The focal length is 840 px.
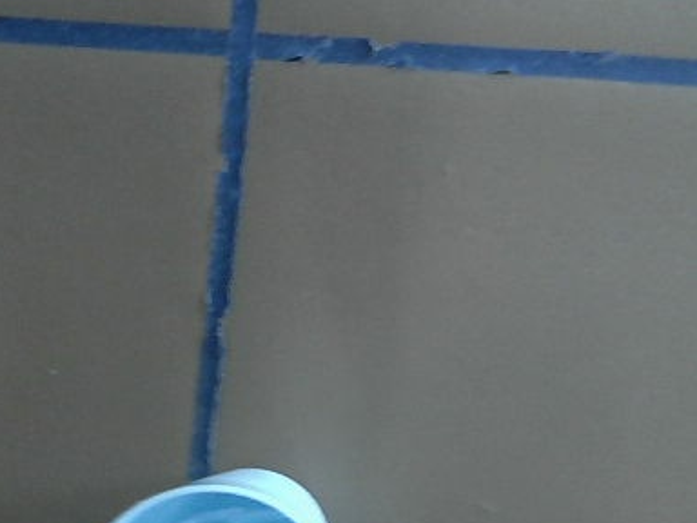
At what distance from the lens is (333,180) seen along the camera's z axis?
0.31m

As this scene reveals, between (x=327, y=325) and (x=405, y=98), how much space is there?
3.48 inches

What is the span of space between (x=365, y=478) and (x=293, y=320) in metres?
0.06

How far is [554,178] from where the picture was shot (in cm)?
31.0

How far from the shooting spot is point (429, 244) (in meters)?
0.31

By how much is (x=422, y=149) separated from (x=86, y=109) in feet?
0.41

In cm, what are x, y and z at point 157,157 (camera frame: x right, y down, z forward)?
(-7.1, -3.9, 31.5)

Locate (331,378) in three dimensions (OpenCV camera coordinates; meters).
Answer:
(-0.006, 0.043, 0.308)

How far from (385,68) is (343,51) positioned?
0.02 meters

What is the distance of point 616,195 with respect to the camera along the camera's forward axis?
0.31 metres

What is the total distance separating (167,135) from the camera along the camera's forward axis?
0.32 metres

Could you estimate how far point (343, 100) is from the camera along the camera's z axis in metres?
0.31

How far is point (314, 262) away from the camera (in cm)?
31.1

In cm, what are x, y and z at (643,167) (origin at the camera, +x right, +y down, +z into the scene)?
(10.7, -3.4, 30.9)

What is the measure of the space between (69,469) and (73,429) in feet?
0.05

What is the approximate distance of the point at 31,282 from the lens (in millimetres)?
314

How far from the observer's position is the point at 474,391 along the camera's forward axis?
1.005 feet

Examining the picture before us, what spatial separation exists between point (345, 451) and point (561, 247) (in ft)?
0.36
